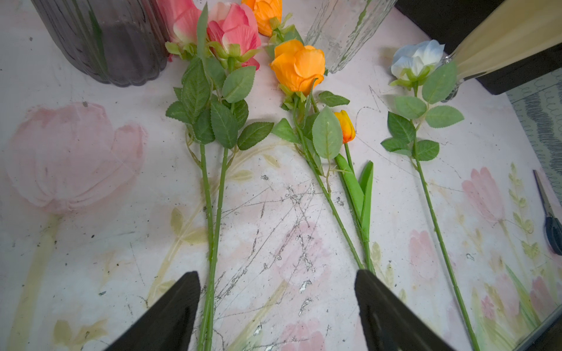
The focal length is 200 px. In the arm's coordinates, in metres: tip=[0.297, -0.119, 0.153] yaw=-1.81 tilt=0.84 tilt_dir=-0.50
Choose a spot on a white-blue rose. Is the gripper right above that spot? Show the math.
White-blue rose: at (416, 61)
Where the gripper would land: (242, 260)
Gap right in the picture ≈ 0.264 m
Gap up in the picture ≈ 0.286 m
Picture right, in the arm's axes = (cos(yaw), sin(yaw)) = (cos(-1.81), sin(-1.81)) = (-0.237, -0.972)
Picture up, in the arm's axes = (-sin(yaw), cos(yaw)) = (0.972, -0.237)
Move = gap right × picture right + gap up × picture up = 0.264 × (-0.237, -0.972) + 0.286 × (0.972, -0.237) = (0.215, -0.324) m
Goal = tip + move = (0.297, -0.119) + (0.215, -0.324) = (0.512, -0.443) m
Length of the move = √(0.215² + (-0.324)²) = 0.389 m
Lined up (within 0.02 m)? 0.389 ≥ 0.02, so no
